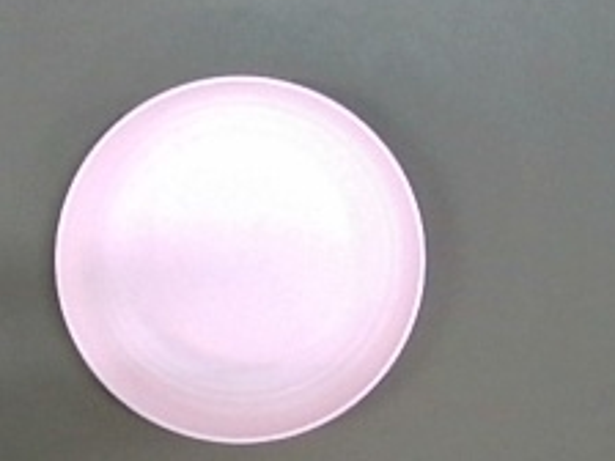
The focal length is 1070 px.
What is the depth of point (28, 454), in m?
0.589
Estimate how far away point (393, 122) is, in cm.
58.3
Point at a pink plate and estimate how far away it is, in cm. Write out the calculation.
Location: (240, 262)
Endpoints: (56, 260), (424, 260)
Size in pixels = 424 − 56 = 368 px
True size ≈ 19.6 cm
Depth = focal length × true size / size in pixels = 1070 × 19.6 / 368 = 57.0 cm
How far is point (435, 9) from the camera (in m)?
0.580
